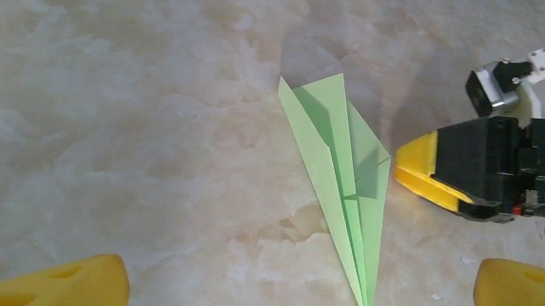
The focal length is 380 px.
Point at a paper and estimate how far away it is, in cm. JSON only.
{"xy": [347, 162], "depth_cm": 29.3}
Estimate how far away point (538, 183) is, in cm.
24.8
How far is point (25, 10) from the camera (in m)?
0.29
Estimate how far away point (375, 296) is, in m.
0.29
